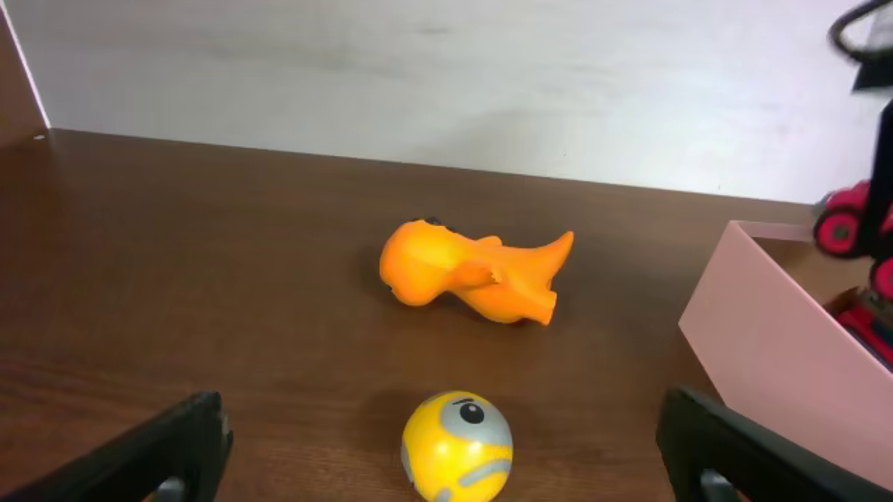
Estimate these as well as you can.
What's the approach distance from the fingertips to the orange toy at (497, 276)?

roughly 210 mm

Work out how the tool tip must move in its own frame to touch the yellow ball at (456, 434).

right by 5 mm; down by 104 mm; forward by 88 mm

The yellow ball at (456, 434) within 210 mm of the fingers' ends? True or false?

true

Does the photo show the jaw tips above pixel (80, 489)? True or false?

true

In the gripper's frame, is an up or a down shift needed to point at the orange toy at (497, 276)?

down

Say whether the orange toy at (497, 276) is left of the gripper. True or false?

false

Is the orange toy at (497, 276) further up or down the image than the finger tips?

up

